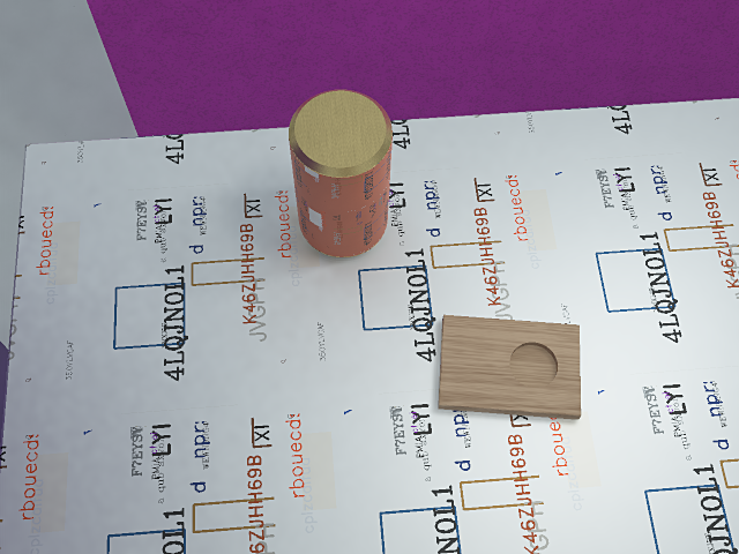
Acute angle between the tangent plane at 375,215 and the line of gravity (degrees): 0
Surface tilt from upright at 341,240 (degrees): 0
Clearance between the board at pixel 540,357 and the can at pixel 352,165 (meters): 0.074
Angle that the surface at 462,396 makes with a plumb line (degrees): 90
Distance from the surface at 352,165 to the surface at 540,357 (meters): 0.195
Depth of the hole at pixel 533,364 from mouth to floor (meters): 0.006
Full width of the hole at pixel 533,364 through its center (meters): 0.033
